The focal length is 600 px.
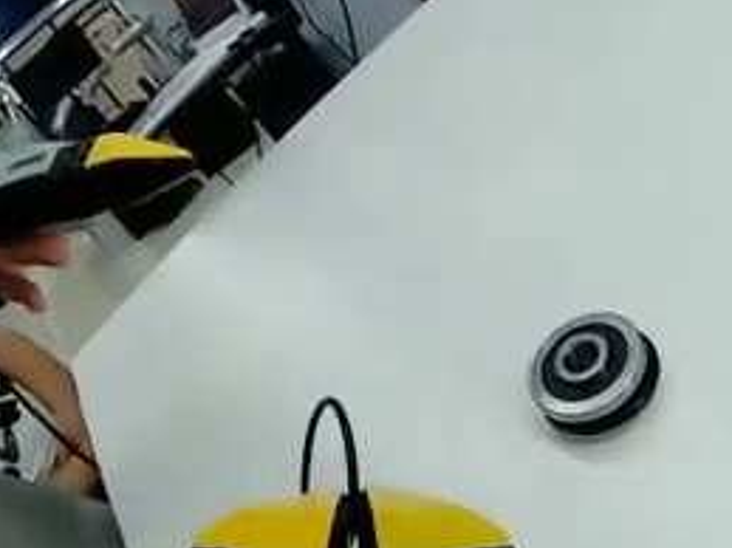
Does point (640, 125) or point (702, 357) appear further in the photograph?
point (640, 125)

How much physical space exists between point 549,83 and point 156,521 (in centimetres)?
36.5

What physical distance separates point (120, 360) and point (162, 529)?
0.238 meters

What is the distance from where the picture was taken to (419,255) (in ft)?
1.083

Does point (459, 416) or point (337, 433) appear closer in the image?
point (459, 416)

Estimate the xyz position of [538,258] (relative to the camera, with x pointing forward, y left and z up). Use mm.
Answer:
(267, -79, 6)

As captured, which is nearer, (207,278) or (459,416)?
(459,416)

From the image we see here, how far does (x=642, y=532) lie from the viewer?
15.1cm

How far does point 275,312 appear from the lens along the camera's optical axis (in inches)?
15.09

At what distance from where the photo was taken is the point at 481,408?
0.226m

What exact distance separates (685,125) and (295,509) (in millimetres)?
262

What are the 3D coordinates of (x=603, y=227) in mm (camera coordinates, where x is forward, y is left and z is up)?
(252, -106, 19)

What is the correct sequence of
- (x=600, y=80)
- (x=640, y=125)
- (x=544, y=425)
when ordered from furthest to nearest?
(x=600, y=80), (x=640, y=125), (x=544, y=425)

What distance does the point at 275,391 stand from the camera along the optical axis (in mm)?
320

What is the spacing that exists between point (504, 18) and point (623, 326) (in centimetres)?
42.7

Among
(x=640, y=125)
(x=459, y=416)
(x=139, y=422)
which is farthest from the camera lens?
(x=139, y=422)

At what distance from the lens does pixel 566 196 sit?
28.4cm

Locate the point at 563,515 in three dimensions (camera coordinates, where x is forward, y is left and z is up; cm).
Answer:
(17.2, -6.3, -7.8)

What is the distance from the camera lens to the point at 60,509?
1.020 ft

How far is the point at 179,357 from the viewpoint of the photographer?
0.424m

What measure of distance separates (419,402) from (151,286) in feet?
1.349

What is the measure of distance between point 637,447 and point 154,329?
42.0 cm

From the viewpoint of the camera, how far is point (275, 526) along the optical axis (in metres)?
0.088
